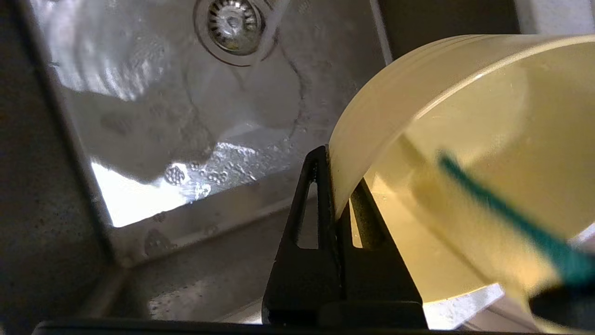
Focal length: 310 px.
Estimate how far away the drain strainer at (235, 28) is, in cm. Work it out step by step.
Real size: about 8.3 cm
Opposite edges: (207, 28), (264, 28)
Apparent size = 264 - 207 = 57 px
Depth = focal length * real size / apparent size = 310 * 8.3 / 57 = 45.1 cm
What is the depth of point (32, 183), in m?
0.254
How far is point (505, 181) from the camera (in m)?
0.158
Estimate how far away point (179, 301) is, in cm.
27.6
